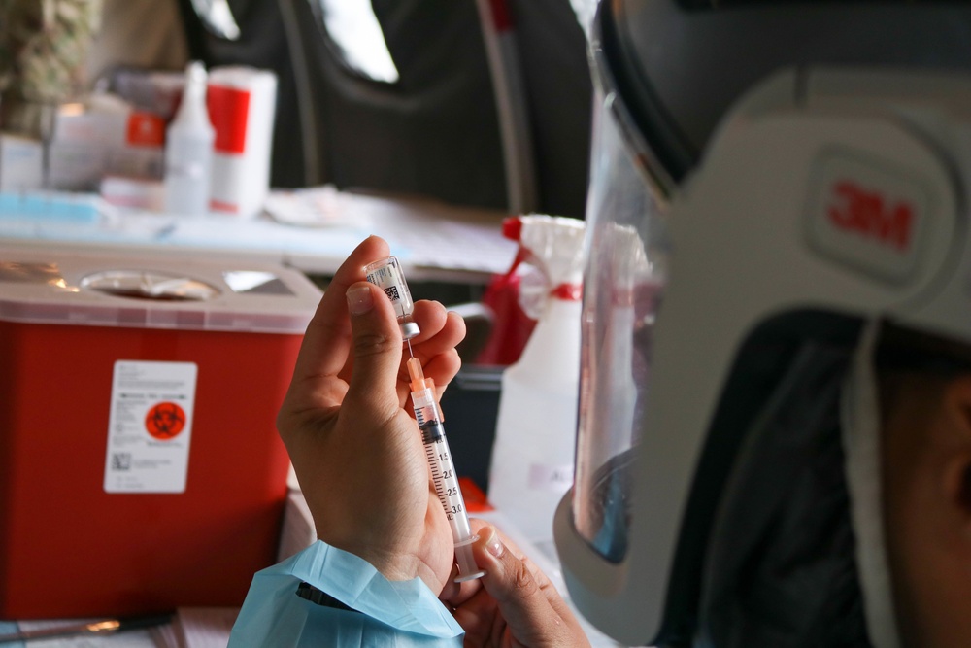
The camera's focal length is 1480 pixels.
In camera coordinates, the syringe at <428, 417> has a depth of seven hundred six millimetres.
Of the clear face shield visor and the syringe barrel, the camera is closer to the clear face shield visor.
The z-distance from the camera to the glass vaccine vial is six hundred seventy-seven millimetres.
